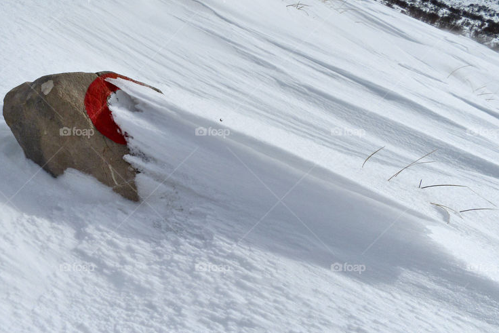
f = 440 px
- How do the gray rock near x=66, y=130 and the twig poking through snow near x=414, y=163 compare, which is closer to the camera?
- The gray rock.
